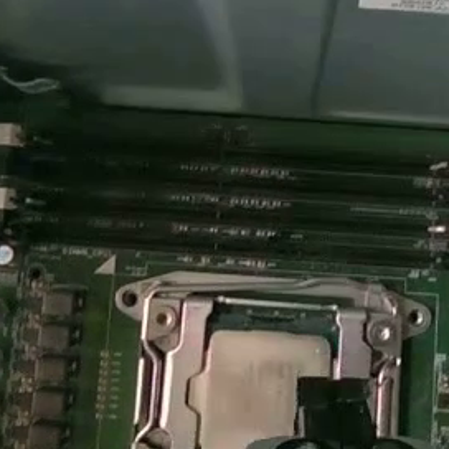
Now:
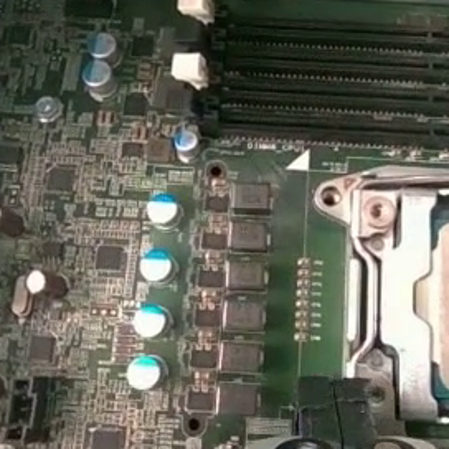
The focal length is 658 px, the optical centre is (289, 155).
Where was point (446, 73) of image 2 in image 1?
[235, 190]
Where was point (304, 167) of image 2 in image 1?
[110, 271]
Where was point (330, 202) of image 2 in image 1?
[129, 303]
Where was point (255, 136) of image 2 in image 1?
[69, 242]
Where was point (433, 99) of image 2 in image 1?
[220, 216]
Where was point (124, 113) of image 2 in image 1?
out of view
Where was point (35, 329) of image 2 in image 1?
out of view
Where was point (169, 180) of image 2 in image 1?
out of view
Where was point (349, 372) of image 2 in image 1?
out of view
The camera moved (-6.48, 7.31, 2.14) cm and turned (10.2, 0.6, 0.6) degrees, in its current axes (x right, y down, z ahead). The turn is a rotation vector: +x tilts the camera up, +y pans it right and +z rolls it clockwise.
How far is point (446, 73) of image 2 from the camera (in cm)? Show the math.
Same point in image 1: (235, 190)
Lens distortion: small
Without the rotation = (235, 190) rotated by (-10.2, -0.6, -0.6) degrees = (228, 311)
Shift in y = 311 - 73 = 238 px
Pixels from centre = 311 - 155 = 156 px
Depth = (focal length * move down - pixels from centre * move ahead) / shift = (658 * 7.31 - 156 * 2.14) / 238 = (4809.98 - 333.84) / 238 = 4476.14 / 238 = 18.8 cm
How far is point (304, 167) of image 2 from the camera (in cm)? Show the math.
Same point in image 1: (110, 271)
Lens distortion: small
Without the rotation = (110, 271) rotated by (-10.2, -0.6, -0.6) degrees = (95, 400)
Shift in y = 400 - 167 = 233 px
Pixels from centre = 400 - 155 = 245 px
Depth = (focal length * move down - pixels from centre * move ahead) / shift = (658 * 7.31 - 245 * 2.14) / 233 = (4809.98 - 524.3) / 233 = 4285.68 / 233 = 18.4 cm
